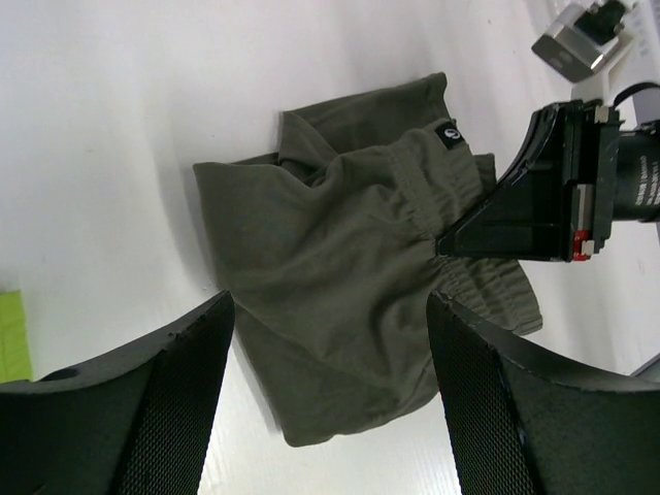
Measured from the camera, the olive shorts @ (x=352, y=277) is 0.281 meters away.
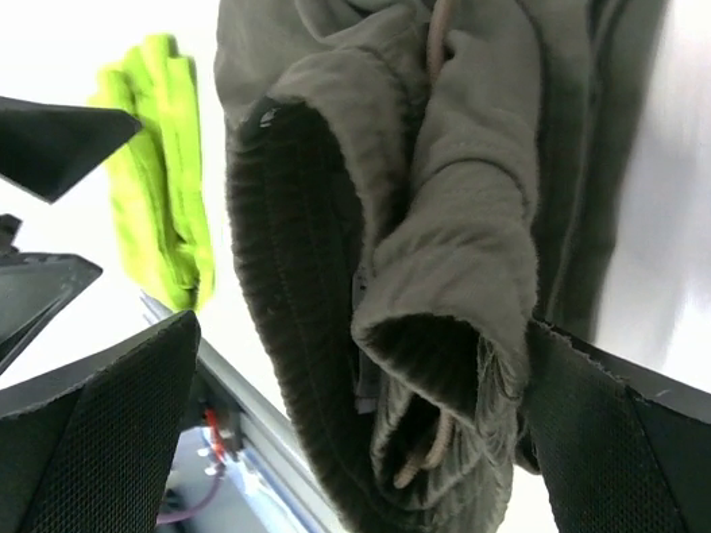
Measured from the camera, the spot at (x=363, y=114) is 0.141 meters away.
